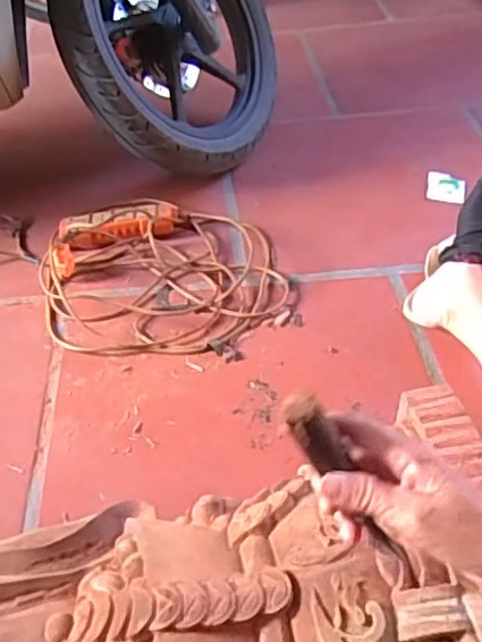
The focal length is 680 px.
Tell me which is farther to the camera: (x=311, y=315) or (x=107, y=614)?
(x=311, y=315)

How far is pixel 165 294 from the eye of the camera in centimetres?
105.6

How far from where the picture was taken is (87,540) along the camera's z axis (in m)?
0.599

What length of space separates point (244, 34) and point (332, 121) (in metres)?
0.261

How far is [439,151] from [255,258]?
0.483m

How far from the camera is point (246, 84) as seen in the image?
1.335 m

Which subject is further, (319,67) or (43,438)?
(319,67)

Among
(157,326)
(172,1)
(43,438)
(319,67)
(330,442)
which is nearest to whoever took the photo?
(330,442)

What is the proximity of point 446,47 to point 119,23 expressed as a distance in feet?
3.087

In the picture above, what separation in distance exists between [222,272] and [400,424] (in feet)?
1.644

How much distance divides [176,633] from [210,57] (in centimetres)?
104.8

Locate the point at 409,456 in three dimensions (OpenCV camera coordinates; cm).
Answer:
(10.0, 8.1, 43.1)

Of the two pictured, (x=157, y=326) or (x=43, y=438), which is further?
(x=157, y=326)

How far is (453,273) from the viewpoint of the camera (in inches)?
36.96

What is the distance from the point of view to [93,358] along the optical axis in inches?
37.57

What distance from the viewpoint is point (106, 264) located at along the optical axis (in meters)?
1.111

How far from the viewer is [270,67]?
135.8 cm

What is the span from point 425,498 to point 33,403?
61.9 cm

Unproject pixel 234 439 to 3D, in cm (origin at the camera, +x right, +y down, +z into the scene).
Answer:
(-1.2, 14.6, 86.0)

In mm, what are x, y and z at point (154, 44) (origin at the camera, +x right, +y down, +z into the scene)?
(-157, -501, 1189)

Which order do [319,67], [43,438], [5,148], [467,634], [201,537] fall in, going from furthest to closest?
[319,67], [5,148], [43,438], [201,537], [467,634]

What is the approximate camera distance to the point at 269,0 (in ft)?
6.837

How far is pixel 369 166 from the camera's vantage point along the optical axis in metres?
1.327
